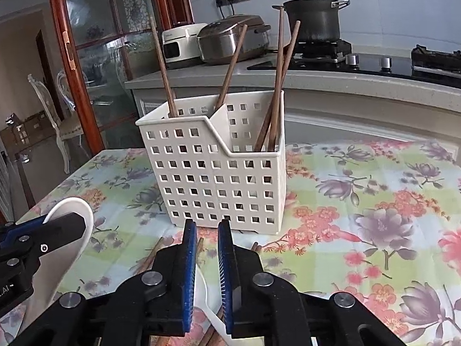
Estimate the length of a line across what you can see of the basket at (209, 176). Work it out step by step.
Actual size ≈ 16.1 cm
Edges: (209, 95), (213, 227)
Size in the image = √((213 − 209)² + (227 − 95)²) = 132 px
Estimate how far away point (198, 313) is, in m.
0.22
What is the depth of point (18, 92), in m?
4.40
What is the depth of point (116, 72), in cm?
146.1
